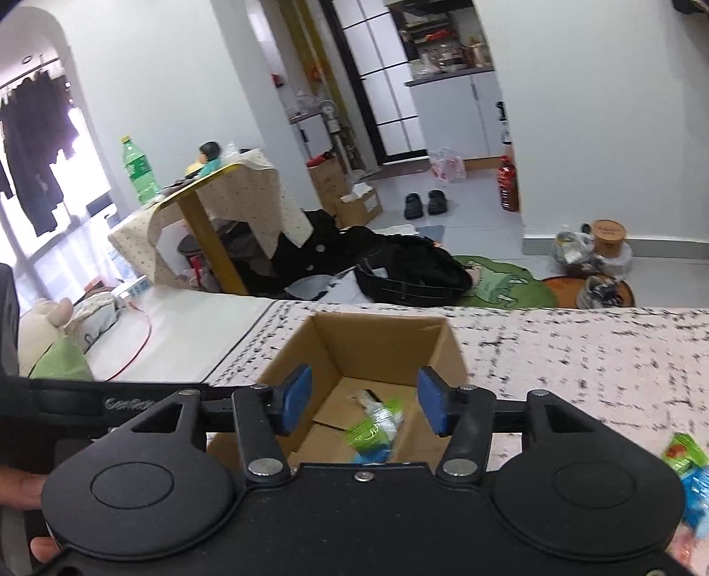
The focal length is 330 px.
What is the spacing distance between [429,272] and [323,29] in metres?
2.827

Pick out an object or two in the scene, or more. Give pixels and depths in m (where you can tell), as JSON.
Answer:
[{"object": "green packet", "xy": [377, 425]}, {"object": "bedspread", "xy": [597, 354], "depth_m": 0.275}]

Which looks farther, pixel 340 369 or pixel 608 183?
pixel 608 183

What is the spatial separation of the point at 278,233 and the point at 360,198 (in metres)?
0.728

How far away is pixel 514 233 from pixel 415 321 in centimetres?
130.6

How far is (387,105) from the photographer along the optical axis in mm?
2723

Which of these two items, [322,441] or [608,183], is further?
[608,183]

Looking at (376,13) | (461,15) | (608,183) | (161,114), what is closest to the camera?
(608,183)

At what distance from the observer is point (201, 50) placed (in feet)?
3.975

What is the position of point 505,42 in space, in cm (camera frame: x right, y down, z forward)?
(47.8, -84.1, 80.4)

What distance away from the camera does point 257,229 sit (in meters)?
1.270

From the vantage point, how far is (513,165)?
1416mm

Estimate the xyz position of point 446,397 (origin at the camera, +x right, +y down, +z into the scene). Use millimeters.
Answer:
(25, 31, 94)

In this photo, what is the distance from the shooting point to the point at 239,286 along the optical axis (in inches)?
43.73

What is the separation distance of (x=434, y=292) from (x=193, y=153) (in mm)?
1533

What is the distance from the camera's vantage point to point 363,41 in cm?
239.4

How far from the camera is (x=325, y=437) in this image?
0.322 m

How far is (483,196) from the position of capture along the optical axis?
181.1cm
